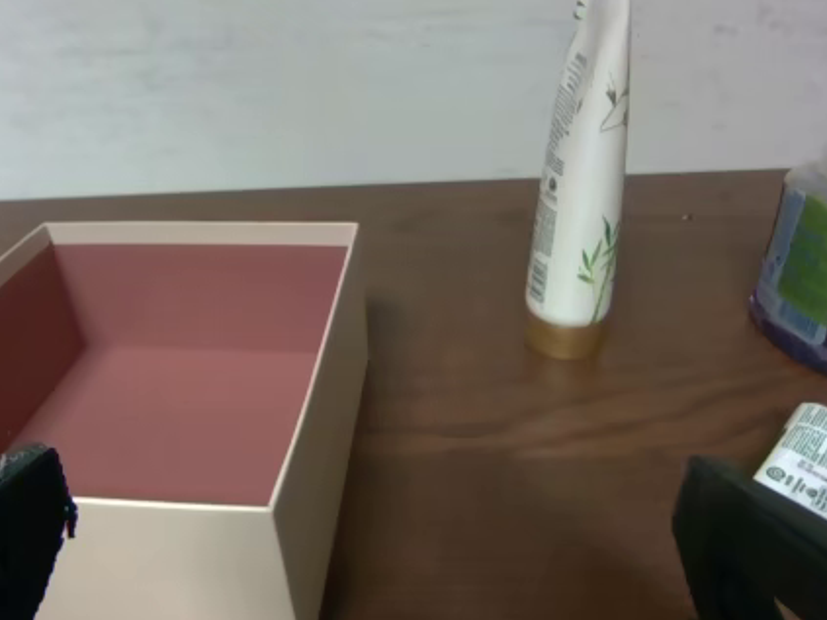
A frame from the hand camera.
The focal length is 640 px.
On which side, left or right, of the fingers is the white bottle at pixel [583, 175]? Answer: Right!
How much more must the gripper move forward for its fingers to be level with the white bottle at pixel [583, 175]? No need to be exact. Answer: About 9 inches, forward only.
